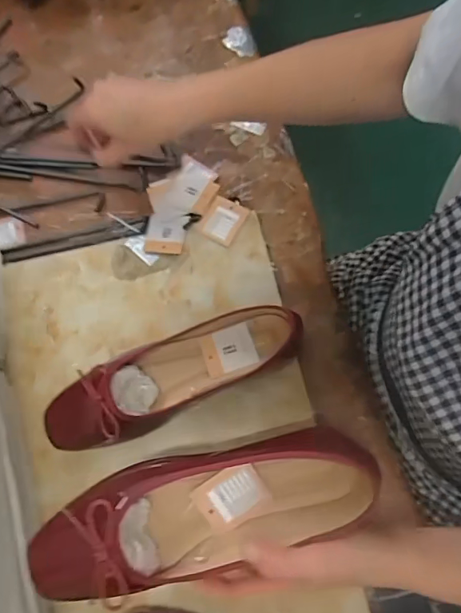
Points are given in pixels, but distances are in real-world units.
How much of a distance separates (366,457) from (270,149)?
0.38 meters

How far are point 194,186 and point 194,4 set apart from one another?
0.946 feet

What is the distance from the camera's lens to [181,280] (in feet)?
1.63

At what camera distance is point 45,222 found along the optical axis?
0.53 m

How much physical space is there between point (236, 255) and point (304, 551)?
298 millimetres

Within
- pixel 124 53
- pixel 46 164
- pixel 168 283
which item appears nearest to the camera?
pixel 168 283

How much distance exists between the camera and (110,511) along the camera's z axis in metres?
0.31

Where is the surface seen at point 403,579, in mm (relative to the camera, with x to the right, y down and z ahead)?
(122, 192, 315)

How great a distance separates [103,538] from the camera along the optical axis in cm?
29.9

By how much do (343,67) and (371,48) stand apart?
0.03 m

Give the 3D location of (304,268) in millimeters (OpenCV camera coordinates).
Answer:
(82, -42, 511)

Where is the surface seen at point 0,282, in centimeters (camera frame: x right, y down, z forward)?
(-25.2, -2.7, 49.9)

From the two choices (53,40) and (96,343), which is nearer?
(96,343)

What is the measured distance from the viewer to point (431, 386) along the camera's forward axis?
33.6 centimetres

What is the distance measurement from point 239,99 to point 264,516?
36.7 centimetres

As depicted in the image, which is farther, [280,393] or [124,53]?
[124,53]

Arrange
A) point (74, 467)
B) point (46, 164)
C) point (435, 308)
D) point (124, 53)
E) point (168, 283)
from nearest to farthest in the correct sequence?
1. point (435, 308)
2. point (74, 467)
3. point (168, 283)
4. point (46, 164)
5. point (124, 53)

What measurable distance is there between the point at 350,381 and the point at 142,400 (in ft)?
0.70

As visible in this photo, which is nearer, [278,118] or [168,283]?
[278,118]

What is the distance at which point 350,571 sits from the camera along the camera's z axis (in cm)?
31.0

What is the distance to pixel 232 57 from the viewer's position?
1.988 ft

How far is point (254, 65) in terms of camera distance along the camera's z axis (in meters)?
0.42

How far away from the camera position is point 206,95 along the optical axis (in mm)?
428
